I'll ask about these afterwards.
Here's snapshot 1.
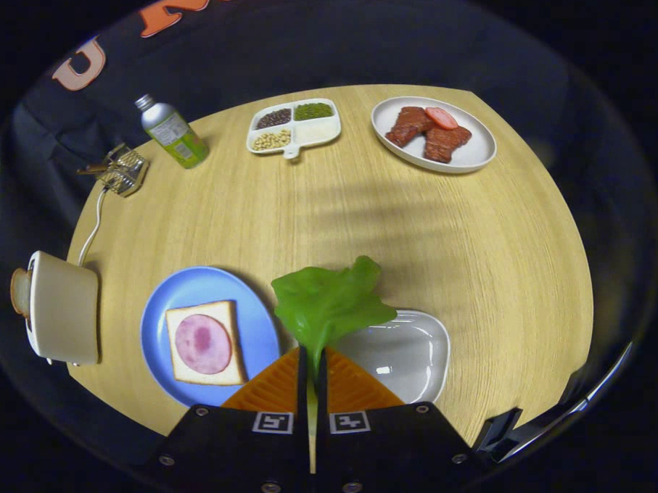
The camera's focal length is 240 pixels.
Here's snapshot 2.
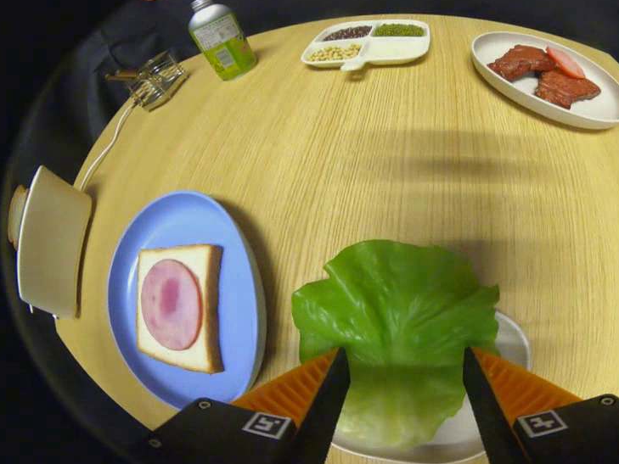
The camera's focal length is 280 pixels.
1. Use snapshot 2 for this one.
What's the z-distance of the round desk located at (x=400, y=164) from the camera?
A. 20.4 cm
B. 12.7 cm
A. 20.4 cm
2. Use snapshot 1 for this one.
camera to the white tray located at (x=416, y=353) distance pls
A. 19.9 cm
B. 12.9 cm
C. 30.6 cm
A. 19.9 cm
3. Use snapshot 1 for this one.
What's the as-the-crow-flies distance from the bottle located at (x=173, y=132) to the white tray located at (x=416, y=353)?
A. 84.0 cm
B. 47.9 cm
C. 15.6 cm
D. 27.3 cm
B. 47.9 cm
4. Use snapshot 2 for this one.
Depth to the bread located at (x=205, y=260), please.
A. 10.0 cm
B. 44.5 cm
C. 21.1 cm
C. 21.1 cm
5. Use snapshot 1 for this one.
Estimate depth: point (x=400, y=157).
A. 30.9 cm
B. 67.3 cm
A. 30.9 cm
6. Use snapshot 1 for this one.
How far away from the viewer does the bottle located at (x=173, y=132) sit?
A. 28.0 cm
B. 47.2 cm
A. 28.0 cm
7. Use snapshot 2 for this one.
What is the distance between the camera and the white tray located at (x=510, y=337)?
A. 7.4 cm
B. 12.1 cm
B. 12.1 cm
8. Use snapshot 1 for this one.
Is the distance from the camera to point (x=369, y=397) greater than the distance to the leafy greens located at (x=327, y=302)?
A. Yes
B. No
B. No
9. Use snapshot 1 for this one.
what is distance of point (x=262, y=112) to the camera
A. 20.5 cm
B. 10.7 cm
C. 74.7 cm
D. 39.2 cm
D. 39.2 cm
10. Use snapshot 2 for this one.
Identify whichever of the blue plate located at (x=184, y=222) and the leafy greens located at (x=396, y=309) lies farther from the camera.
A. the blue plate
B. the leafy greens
A. the blue plate
